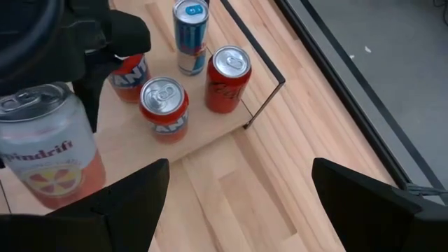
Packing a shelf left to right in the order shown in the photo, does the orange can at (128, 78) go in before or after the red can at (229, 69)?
before

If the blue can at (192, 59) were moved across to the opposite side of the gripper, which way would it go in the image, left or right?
right

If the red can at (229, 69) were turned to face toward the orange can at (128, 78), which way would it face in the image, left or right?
left

